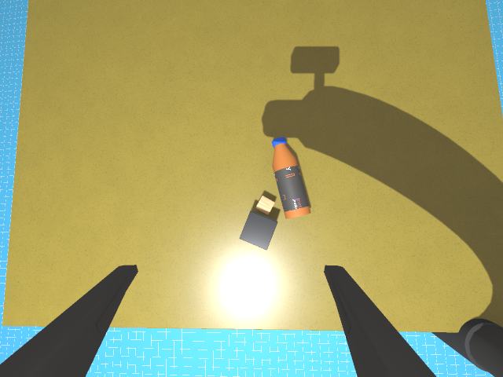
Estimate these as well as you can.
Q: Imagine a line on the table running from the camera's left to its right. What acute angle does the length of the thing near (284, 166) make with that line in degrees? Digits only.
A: 76
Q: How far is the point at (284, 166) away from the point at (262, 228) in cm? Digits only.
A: 13
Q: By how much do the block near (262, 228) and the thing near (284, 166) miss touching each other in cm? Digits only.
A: 2
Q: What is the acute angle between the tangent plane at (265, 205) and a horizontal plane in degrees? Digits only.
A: 0
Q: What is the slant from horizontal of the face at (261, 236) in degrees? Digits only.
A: 0
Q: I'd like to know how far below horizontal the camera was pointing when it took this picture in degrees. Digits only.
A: 83
